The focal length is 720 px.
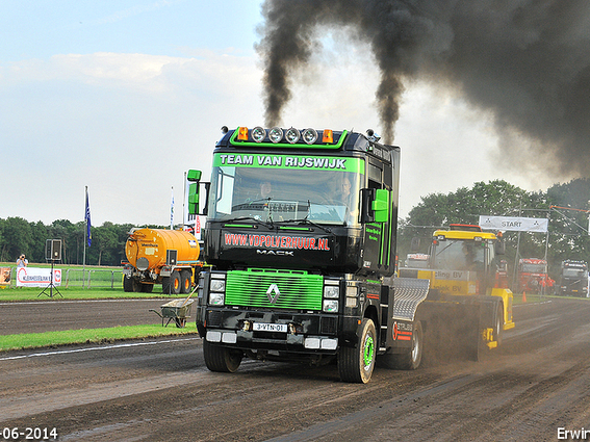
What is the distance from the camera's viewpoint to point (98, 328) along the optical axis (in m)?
18.4

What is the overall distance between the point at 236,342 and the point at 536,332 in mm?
15160

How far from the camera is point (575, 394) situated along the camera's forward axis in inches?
390

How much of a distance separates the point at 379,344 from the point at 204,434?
4.89m

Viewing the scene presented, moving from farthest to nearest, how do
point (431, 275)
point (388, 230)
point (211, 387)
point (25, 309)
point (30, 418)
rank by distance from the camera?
point (25, 309) > point (431, 275) > point (388, 230) > point (211, 387) > point (30, 418)

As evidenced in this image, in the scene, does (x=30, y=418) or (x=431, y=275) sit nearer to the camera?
(x=30, y=418)

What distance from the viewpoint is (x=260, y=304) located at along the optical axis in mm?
10112

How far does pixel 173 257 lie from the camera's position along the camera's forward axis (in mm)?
36491

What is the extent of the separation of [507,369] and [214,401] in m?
6.44

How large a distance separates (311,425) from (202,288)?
3582 mm

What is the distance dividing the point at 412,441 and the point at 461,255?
13616 mm

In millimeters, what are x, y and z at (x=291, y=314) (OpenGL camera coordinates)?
(-43, -1293, -9987)

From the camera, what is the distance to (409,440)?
22.4 feet

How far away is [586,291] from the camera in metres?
68.5

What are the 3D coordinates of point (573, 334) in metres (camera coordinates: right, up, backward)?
(8.62, -3.51, -22.21)

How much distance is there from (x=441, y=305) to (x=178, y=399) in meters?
6.99

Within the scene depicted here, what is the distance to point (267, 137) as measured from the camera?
1046 cm

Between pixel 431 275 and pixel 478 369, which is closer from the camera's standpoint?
pixel 478 369

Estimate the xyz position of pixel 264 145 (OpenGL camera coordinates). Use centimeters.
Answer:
(-43, 109, -1042)

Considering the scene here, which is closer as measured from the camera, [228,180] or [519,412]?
[519,412]

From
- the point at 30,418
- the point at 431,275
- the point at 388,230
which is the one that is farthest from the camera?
the point at 431,275

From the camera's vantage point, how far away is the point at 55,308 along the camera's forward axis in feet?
81.7

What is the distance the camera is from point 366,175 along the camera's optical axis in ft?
33.9
